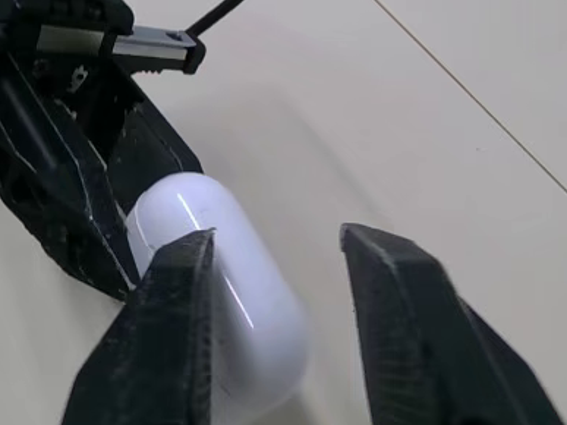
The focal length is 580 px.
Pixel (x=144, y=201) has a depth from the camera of 115 millimeters.
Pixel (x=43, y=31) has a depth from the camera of 144 millimeters.
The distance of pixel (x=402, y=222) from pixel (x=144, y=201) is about 180 millimeters.
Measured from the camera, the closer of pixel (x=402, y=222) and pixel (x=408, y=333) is pixel (x=408, y=333).
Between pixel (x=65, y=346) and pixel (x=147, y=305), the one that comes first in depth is pixel (x=147, y=305).
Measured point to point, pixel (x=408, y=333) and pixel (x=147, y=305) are 32 millimeters apart.
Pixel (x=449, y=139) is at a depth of 315 millimeters.
